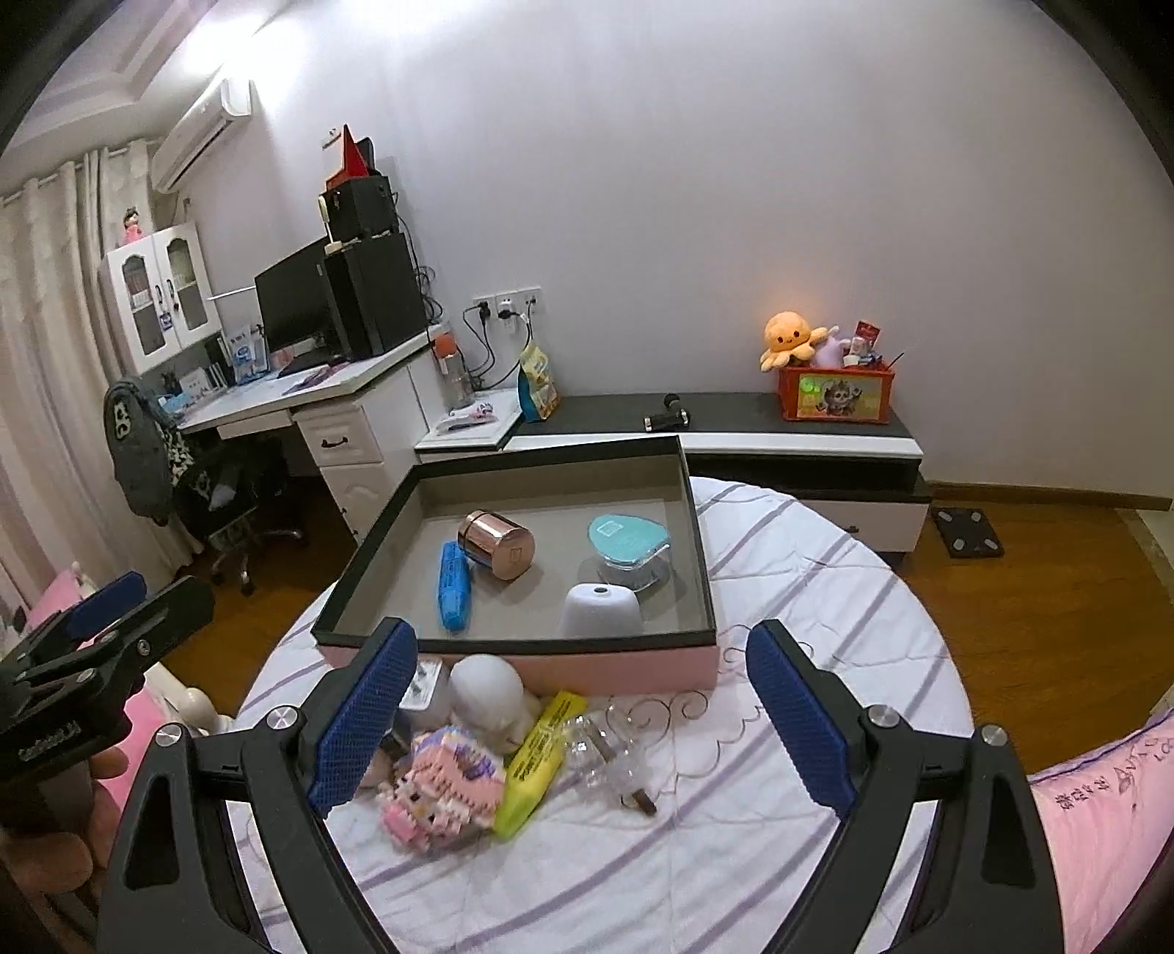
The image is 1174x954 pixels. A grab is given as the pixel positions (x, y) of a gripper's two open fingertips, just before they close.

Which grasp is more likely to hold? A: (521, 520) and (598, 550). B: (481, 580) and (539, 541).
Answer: B

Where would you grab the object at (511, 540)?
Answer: [[454, 568], [543, 536]]

